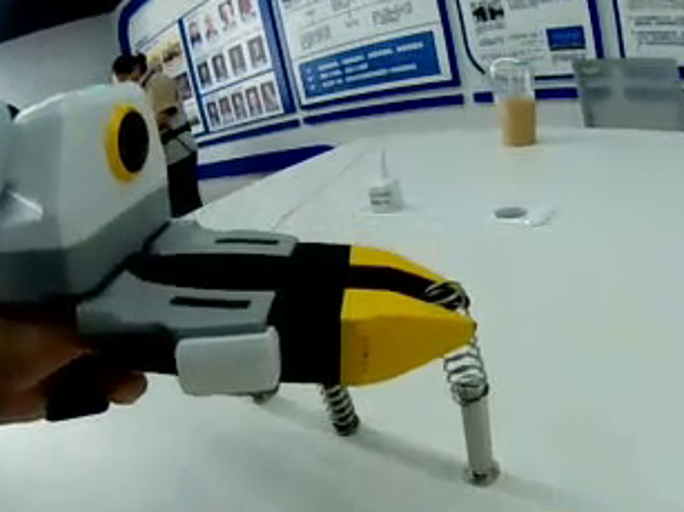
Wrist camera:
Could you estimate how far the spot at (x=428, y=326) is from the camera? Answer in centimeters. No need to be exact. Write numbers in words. fourteen centimetres
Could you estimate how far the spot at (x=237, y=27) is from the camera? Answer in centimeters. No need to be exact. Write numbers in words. three hundred ten centimetres
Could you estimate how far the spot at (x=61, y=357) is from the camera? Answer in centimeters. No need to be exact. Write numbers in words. fifteen centimetres
